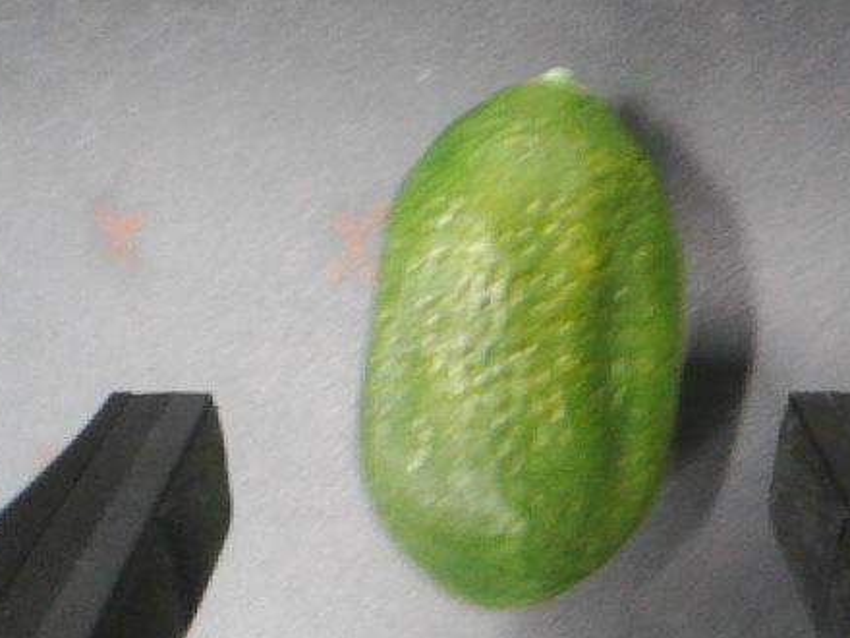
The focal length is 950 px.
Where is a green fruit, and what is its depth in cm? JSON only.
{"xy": [520, 385], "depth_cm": 12.9}
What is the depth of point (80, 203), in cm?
19.8
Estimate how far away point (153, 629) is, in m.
0.088
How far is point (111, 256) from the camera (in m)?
0.194
